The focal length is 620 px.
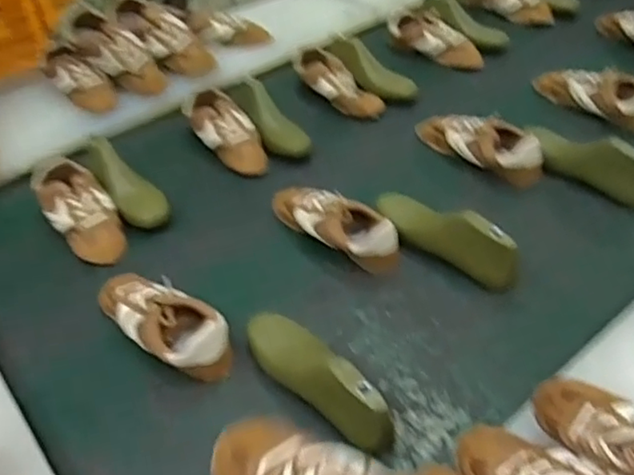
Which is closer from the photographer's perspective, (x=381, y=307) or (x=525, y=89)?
(x=381, y=307)

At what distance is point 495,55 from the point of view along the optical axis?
1356 millimetres

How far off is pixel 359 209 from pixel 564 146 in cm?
35.8

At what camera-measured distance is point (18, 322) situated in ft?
2.824

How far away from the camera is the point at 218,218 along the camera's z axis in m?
1.007

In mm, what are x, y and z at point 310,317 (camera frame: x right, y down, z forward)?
(-9, 110, 852)

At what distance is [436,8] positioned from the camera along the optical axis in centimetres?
133.0

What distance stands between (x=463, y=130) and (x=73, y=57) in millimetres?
745

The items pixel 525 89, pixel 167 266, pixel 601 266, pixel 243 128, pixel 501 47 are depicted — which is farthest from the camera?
pixel 501 47

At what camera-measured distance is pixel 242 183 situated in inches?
41.20

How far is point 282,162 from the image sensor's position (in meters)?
1.077

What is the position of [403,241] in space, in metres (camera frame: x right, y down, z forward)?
(0.122, 0.005, 0.878)

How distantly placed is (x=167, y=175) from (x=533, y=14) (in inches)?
37.09

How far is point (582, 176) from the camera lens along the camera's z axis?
957 millimetres

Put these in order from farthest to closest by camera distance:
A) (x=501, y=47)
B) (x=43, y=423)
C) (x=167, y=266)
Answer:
(x=501, y=47) > (x=167, y=266) > (x=43, y=423)

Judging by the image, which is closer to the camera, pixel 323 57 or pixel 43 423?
pixel 43 423

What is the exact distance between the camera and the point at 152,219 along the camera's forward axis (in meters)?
0.975

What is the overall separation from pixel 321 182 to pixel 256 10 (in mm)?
694

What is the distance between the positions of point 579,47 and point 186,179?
897 mm

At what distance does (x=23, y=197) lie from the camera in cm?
106.1

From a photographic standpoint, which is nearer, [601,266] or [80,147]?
[601,266]

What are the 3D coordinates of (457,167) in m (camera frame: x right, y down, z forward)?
(0.239, -0.119, 1.053)

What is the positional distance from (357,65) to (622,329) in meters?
0.727
